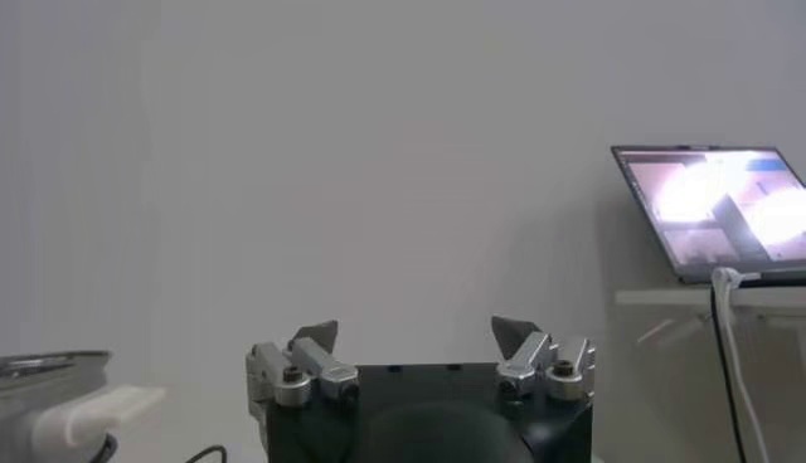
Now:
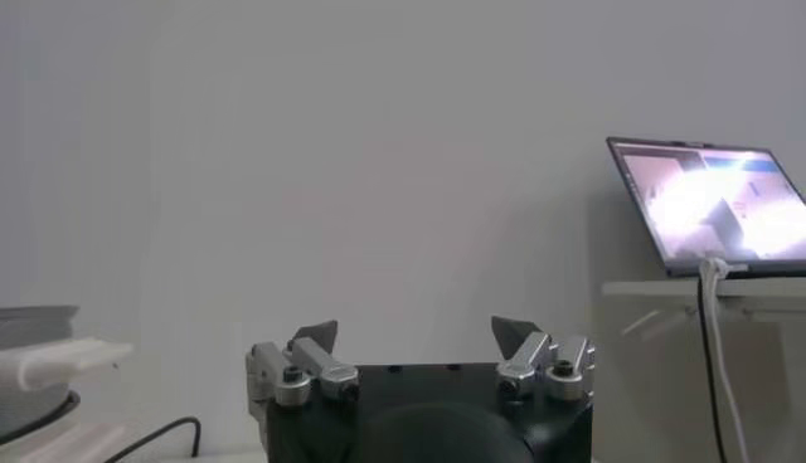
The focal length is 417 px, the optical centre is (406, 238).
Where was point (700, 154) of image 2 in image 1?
[707, 156]
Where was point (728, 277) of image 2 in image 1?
[741, 286]
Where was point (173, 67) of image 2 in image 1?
[182, 103]
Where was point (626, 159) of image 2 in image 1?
[632, 166]
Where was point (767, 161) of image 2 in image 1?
[775, 160]
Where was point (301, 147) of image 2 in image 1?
[310, 174]
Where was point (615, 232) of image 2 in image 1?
[624, 238]
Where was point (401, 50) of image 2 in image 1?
[402, 72]
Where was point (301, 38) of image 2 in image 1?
[305, 66]
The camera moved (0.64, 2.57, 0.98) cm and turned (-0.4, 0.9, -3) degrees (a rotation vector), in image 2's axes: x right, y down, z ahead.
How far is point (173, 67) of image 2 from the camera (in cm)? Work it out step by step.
In image 1: (182, 103)
Lens distortion: small
Corrected for the turn = (182, 103) rotated by (0.4, -0.9, 3) degrees = (180, 87)
Disparity in y = 87 − 67 = 20 px
Pixels from centre = 87 − 238 = -151 px
Depth = (focal length × move down − pixels from centre × move ahead) ÷ disparity = (417 × 2.57 − (-151) × 0.98) ÷ 20 = (1071.69 − (-147.98)) ÷ 20 = 1219.67 ÷ 20 = 61.0 cm
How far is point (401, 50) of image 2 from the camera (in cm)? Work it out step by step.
In image 1: (402, 72)
Lens distortion: small
Corrected for the turn = (402, 72) rotated by (0.4, -0.9, 3) degrees = (404, 68)
Disparity in y = 68 − 50 = 18 px
Pixels from centre = 68 − 238 = -170 px
Depth = (focal length × move down − pixels from centre × move ahead) ÷ disparity = (417 × 2.57 − (-170) × 0.98) ÷ 18 = (1071.69 − (-166.6)) ÷ 18 = 1238.29 ÷ 18 = 68.8 cm
